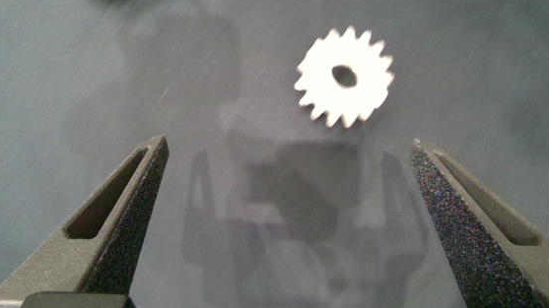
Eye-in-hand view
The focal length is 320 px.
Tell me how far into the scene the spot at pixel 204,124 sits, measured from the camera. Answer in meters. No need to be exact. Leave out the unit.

0.18

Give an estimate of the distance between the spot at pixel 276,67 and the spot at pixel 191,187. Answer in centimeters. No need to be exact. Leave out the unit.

8

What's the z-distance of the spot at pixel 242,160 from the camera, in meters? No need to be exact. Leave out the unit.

0.17

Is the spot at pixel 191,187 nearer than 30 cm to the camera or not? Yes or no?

yes

